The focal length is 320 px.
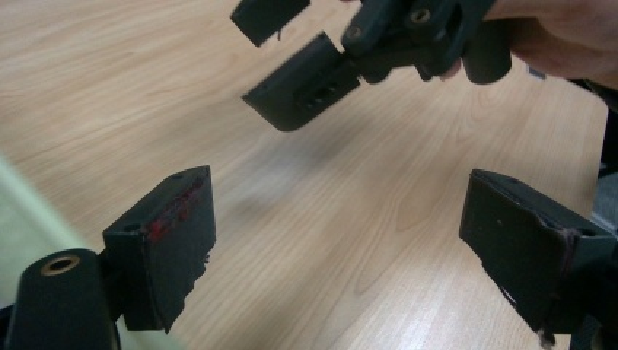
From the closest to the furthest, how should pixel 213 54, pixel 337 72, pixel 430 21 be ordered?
pixel 430 21 < pixel 337 72 < pixel 213 54

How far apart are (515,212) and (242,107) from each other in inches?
9.40

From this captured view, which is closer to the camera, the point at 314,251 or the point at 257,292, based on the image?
the point at 257,292

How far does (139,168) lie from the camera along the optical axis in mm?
220

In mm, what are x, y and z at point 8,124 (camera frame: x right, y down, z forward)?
(-212, -36, 222)

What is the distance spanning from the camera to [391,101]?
1.048ft

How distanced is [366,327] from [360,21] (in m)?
0.16

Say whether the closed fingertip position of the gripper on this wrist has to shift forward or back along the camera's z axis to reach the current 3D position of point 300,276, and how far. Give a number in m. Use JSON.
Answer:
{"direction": "forward", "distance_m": 0.082}

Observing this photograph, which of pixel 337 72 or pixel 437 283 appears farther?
pixel 437 283

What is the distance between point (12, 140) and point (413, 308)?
288mm

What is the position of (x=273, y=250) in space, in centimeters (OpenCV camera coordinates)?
(-2.3, 4.8, 20.2)

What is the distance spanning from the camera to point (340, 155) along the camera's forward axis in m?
0.26

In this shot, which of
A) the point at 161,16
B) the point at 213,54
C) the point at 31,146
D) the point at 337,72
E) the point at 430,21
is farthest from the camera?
the point at 161,16

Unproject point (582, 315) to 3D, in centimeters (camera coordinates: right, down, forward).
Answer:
(5.2, 2.7, 6.0)

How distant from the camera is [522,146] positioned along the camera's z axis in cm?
31.4

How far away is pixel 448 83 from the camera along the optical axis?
35.7cm

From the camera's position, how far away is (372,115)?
0.30 m

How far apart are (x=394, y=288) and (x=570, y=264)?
0.504 ft

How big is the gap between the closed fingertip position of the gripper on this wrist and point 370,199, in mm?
133

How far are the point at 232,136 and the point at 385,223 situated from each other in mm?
136

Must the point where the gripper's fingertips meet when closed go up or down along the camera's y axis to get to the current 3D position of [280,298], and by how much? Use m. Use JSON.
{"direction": "down", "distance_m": 0.065}

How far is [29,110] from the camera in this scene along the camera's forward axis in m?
0.23

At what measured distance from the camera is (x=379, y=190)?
0.813ft

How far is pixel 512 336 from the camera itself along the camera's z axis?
0.20 meters

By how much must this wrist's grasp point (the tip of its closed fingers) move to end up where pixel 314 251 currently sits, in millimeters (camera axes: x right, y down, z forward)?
(-6, 42, 93)

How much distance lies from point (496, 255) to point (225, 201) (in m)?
0.17

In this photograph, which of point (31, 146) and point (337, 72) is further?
point (31, 146)
